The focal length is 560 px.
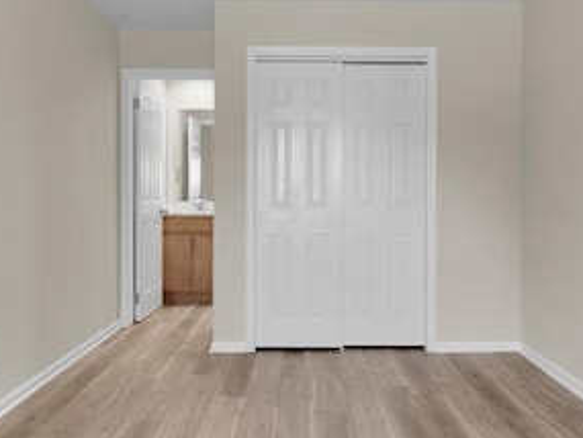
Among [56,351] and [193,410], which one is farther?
[56,351]

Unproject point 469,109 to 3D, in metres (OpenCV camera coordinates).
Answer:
(1.26, -0.78, 3.84)

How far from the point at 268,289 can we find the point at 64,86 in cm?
190

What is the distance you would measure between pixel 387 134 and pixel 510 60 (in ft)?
3.32

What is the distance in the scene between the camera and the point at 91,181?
4.03 metres

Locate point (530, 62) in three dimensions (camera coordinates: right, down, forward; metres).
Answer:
(1.64, -1.07, 3.67)

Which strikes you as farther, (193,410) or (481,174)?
(481,174)

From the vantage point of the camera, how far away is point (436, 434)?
8.46 ft

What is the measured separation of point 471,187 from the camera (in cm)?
387

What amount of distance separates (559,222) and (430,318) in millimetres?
1122

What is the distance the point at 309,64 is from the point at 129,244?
2103mm

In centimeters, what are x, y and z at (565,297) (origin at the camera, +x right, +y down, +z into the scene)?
(161, 45, 323)

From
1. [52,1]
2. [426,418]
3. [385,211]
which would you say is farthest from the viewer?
[385,211]

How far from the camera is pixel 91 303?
4.04 m

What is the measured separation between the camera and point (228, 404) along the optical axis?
9.80 ft

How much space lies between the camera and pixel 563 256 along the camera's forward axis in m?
3.25

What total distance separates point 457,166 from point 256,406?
211cm

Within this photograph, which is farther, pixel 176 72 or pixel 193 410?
pixel 176 72

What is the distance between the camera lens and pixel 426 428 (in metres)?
2.65

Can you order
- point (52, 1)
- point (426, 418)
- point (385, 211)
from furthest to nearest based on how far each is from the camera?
1. point (385, 211)
2. point (52, 1)
3. point (426, 418)

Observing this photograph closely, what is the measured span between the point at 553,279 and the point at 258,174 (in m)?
2.04

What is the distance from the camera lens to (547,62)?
3425 mm

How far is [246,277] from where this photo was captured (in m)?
3.91
